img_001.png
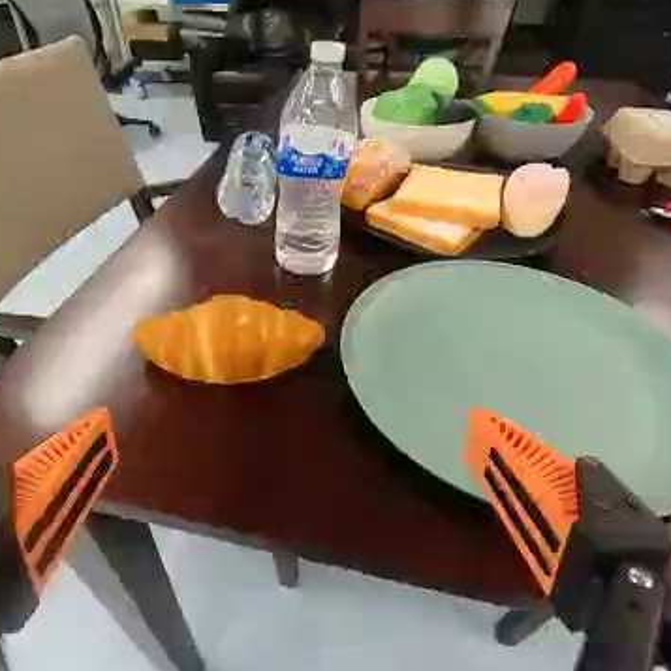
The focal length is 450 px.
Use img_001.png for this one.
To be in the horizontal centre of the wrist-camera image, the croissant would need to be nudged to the right.
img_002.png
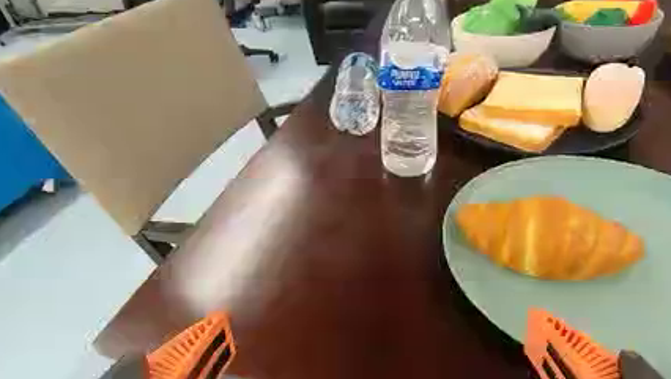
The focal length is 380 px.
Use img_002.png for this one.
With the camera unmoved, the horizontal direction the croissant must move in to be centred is left.
